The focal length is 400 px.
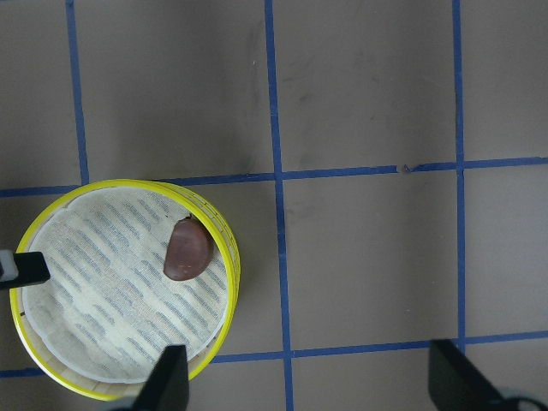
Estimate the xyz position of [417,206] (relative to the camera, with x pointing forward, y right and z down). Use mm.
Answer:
(516, 180, 5)

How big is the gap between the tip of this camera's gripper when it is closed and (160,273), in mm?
300

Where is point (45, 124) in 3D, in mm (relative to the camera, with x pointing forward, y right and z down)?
(489, -289, -97)

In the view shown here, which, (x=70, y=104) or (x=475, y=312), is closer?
(x=70, y=104)

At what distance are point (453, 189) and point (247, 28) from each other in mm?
333

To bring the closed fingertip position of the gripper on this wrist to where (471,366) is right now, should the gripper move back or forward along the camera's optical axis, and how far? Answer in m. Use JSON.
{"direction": "back", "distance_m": 0.036}

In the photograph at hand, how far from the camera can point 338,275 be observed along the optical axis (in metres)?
0.521

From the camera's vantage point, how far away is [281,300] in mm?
521

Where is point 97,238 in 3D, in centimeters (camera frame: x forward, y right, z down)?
(41.8, -19.2, 3.8)

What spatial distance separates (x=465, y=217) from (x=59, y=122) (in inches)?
20.93

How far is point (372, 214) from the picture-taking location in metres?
0.515

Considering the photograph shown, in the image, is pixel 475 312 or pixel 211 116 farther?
pixel 475 312

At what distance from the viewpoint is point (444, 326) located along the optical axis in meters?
0.533

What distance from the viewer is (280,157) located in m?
0.504

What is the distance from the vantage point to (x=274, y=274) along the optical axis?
51.8 centimetres

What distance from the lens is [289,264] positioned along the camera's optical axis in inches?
20.36

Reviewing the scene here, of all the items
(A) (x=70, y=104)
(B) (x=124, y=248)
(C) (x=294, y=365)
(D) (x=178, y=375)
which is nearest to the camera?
(D) (x=178, y=375)

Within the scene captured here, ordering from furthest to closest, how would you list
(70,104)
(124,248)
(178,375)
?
1. (70,104)
2. (124,248)
3. (178,375)

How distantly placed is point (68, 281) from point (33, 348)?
70 millimetres

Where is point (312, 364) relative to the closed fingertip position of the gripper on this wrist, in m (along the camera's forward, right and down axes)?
(0.371, 0.033, 0.157)

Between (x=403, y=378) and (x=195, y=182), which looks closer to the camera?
(x=195, y=182)

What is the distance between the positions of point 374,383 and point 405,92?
388 mm

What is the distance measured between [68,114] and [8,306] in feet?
0.856

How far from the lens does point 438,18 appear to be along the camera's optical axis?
49.5 centimetres

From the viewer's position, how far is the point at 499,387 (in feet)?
1.784

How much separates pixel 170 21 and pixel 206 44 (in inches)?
2.01

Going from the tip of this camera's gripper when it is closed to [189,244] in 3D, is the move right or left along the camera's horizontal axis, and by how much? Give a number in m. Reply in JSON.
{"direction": "left", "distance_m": 0.100}
